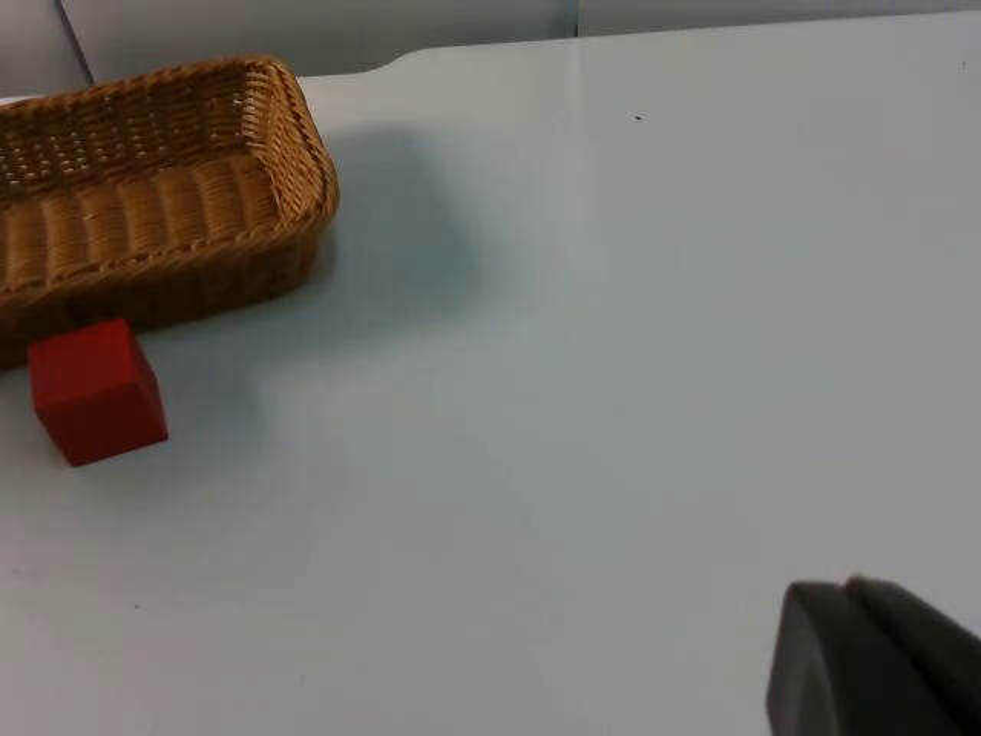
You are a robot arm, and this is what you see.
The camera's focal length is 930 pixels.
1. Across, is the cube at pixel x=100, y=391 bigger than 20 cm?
No.
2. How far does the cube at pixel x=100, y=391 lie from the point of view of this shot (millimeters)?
Approximately 458 mm.
